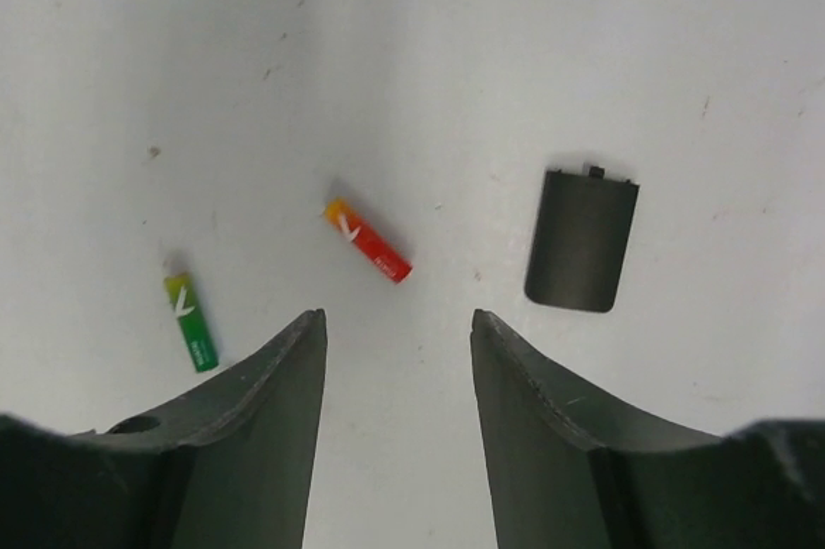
(1) Are my finger tips less than 7.6 inches off from the small black battery cover at (x=585, y=216)? True or false?
Solution: True
(2) How far ahead, along the approach direction, is the red-orange battery at (x=341, y=215) from the gripper fingers in inches?
Solution: Projected onto the approach axis, the distance from the fingertips to the red-orange battery at (x=341, y=215) comes to 2.9 inches.
(3) What lateral offset separates the red-orange battery at (x=341, y=215) from the gripper's fingertips in inches?
Solution: The left/right displacement of the red-orange battery at (x=341, y=215) relative to the tool tip is 0.9 inches left.
(4) distance left right from fingers to the green battery at (x=184, y=299) in inches?
Solution: The left-right offset of the green battery at (x=184, y=299) with respect to the end effector is 3.5 inches left.
